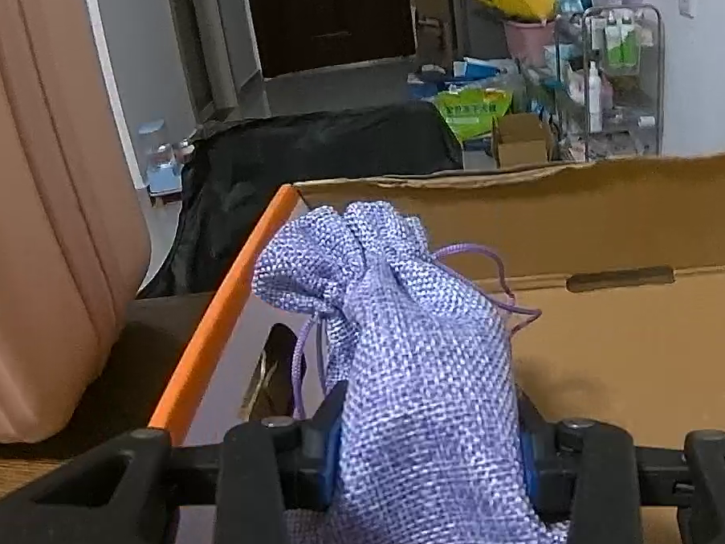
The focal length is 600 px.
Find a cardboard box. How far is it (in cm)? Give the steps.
Location: (520, 138)
Opposite edges: (492, 143), (551, 136)
Span in pixels = √((551 − 492)² + (143 − 136)²) = 59 px
Physical span ≈ 19.8 cm
Depth = focal length × physical span / span in pixels = 600 × 19.8 / 59 = 201.4 cm
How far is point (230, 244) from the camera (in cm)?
99.2
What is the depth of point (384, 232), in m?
0.163
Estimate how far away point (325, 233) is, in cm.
16.0
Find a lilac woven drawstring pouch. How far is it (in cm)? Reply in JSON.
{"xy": [431, 461], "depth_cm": 10.5}
